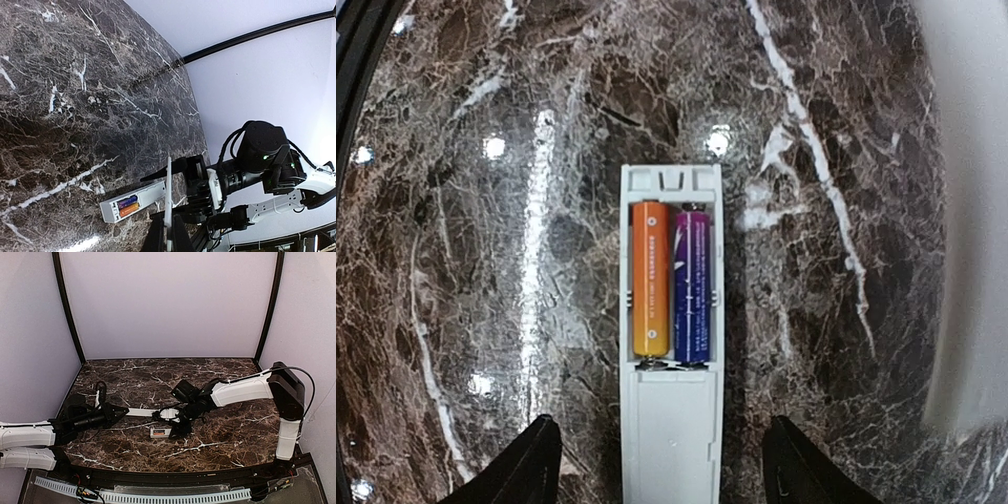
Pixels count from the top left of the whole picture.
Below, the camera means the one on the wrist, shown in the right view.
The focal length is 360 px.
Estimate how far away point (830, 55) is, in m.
0.13
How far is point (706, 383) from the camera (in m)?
0.10
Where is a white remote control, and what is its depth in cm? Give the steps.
Location: (670, 410)
Edges: (620, 334), (723, 334)
Size in the image = 723 − 620 = 103 px
Actual size ≈ 2.9 cm
Distance = focal length × actual size / size in the image = 360 × 2.9 / 103 = 10.1 cm
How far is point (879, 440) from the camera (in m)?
0.11
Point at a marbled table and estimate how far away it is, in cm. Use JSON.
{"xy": [463, 264], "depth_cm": 12.3}
